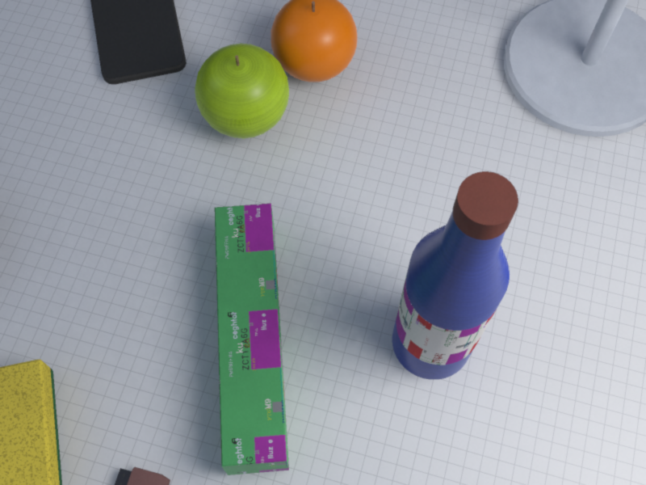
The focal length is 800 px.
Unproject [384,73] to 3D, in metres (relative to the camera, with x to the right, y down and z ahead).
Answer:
(0.055, -0.149, 0.707)

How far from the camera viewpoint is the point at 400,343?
570 mm

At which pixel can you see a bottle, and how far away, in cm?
(455,280), 44.5 cm

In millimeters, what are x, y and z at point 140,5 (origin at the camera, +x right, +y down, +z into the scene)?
(-167, -216, 730)

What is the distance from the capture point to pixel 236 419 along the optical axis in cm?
54.1

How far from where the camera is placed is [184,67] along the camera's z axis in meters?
0.709

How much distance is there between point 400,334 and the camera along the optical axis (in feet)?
1.831

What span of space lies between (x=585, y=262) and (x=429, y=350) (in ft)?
0.582

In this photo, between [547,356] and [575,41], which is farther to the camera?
[575,41]

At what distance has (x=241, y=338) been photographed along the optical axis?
56.5cm

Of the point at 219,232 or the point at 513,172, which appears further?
the point at 513,172

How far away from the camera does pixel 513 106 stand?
0.692 meters

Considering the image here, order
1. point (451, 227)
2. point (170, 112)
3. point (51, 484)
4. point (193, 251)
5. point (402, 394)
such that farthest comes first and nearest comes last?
point (170, 112), point (193, 251), point (402, 394), point (51, 484), point (451, 227)

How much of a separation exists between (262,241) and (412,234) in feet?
0.412

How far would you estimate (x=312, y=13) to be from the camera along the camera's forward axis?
64.9 cm

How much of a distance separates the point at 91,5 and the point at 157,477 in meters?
0.429

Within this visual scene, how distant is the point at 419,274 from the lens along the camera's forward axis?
0.467 metres

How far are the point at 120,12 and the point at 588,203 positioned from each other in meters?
0.443
